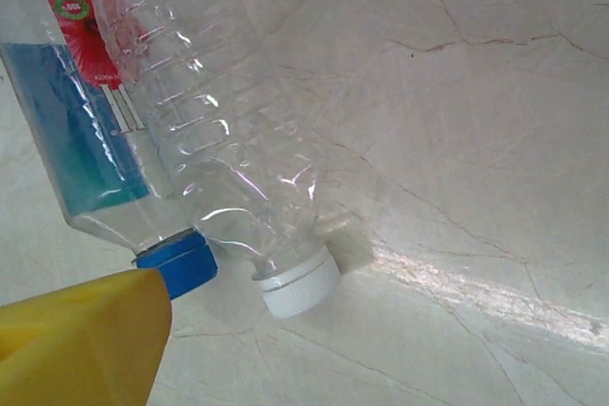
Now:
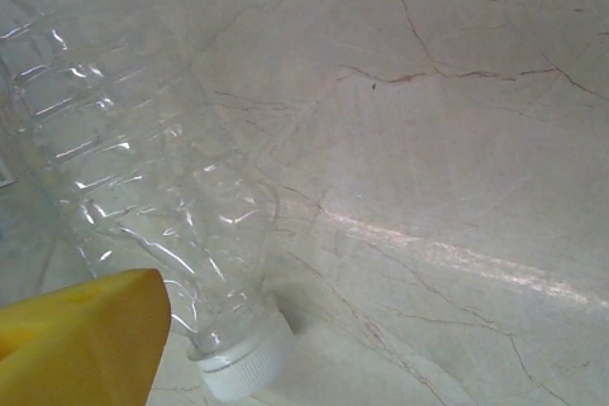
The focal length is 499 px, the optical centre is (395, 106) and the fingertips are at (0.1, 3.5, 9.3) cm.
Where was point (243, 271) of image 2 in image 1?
[297, 217]
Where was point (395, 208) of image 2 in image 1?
[428, 156]
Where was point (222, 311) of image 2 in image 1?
[279, 242]
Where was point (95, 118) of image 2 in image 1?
[186, 87]
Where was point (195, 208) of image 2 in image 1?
[260, 165]
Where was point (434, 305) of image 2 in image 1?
[460, 240]
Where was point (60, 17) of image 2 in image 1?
[166, 1]
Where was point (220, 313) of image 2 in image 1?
[278, 243]
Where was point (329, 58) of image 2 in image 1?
[376, 34]
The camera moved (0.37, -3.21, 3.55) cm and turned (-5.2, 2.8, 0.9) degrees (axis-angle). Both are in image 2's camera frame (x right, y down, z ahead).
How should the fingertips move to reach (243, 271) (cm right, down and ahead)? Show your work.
Same point in image 1: (297, 217)
Lens distortion: small
With the camera's turn undone = (297, 217) rotated by (5.2, -2.8, -0.9) degrees = (275, 173)
Parallax in y = 173 - 271 = -98 px
Pixels from centre = 173 - 106 = 67 px
Depth = (focal length * move down - pixels from centre * move ahead) / parallax = (499 * (-3.21) - 67 * 3.55) / (-98) = (-1601.79 - 237.85) / (-98) = -1839.64 / (-98) = 18.8 cm
Right of the camera = (x - centre x) * depth / focal length = (243 - 395) * 18.8 / 499 = -5.7 cm
Down from the camera = (y - centre y) * depth / focal length = (271 - 106) * 18.8 / 499 = 6.2 cm
From the fingertips = (right, down, depth) - fingertips = (-5.7, 6.2, 18.8) - (0.1, 3.5, 9.3) = (-5.8, 2.7, 9.5) cm
Would closing now pinch that exact spot? no
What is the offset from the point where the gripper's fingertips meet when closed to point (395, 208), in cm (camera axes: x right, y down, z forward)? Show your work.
Same point in image 1: (428, 156)
Lens distortion: small
With the camera's turn undone = (428, 156) rotated by (5.2, -2.8, -0.9) degrees = (404, 110)
Parallax in y = 110 - 208 = -98 px
Pixels from centre = 110 - 106 = 4 px
Depth = (focal length * move down - pixels from centre * move ahead) / parallax = (499 * (-3.21) - 4 * 3.55) / (-98) = (-1601.79 - 14.2) / (-98) = -1615.99 / (-98) = 16.5 cm
Right of the camera = (x - centre x) * depth / focal length = (395 - 395) * 16.5 / 499 = 0.0 cm
Down from the camera = (y - centre y) * depth / focal length = (208 - 106) * 16.5 / 499 = 3.4 cm
From the fingertips = (right, down, depth) - fingertips = (0.0, 3.4, 16.5) - (0.1, 3.5, 9.3) = (-0.1, -0.1, 7.2) cm
Would closing now pinch that exact spot? no
